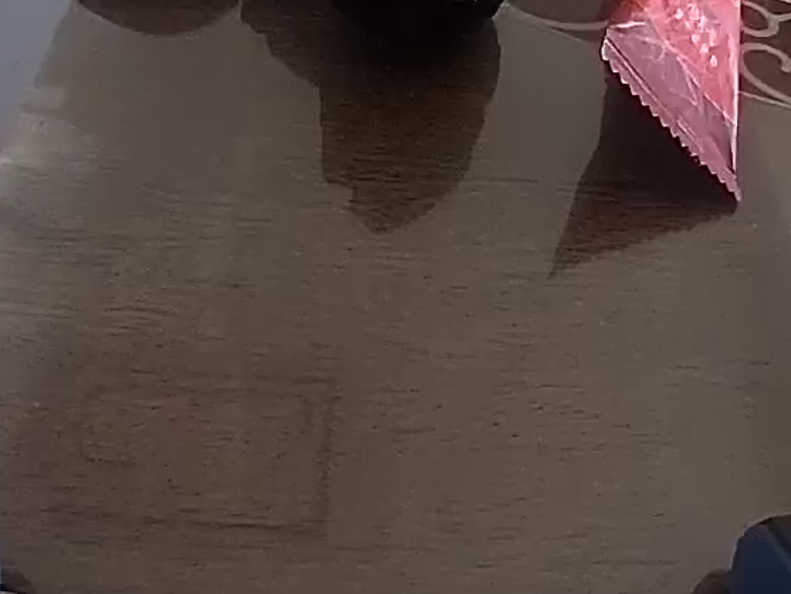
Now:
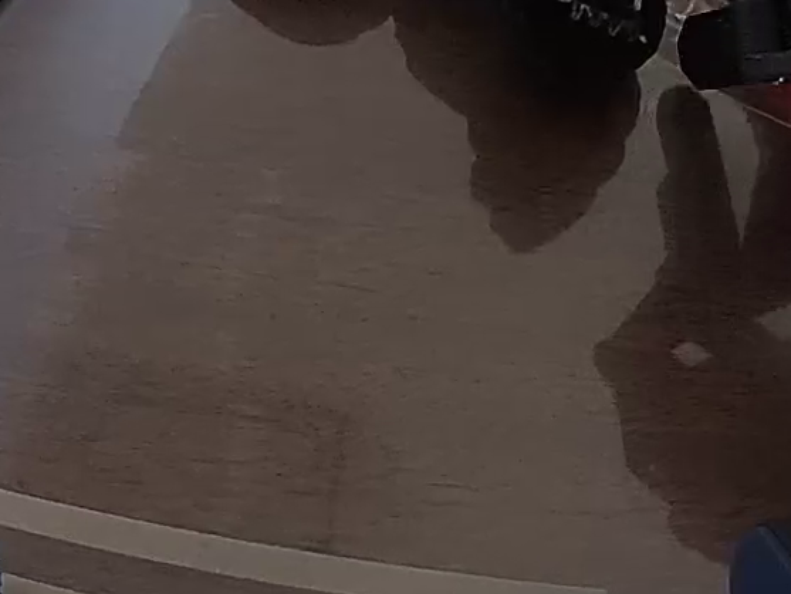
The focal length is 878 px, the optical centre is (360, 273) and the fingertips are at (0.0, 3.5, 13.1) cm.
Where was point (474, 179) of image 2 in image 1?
[326, 160]
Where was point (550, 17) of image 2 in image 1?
out of view
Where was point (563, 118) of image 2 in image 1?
[408, 85]
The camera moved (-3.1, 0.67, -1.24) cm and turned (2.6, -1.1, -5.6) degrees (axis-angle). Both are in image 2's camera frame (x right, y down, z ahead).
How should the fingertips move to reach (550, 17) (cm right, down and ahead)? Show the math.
Same point in image 1: out of view, so can't triangulate
Depth by eye ≈ 17.7 cm
Right of the camera ≈ 4.0 cm
Down from the camera ≈ -5.4 cm
Offset = (right, down, depth) - fingertips = (4.0, -5.4, 17.7) - (0.0, 3.5, 13.1) = (4.0, -8.9, 4.6) cm
Between the fingers? no
